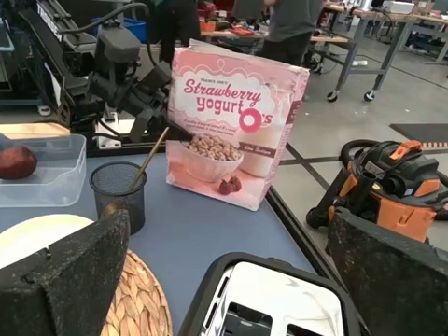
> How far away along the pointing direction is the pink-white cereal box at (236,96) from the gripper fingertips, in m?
0.389
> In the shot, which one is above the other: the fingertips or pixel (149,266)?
The fingertips
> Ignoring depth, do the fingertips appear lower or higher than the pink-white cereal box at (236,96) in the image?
Lower
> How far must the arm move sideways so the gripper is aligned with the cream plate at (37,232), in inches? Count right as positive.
-10.1
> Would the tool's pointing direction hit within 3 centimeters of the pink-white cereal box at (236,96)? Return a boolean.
False
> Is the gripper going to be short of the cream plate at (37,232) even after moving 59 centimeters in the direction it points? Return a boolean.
False
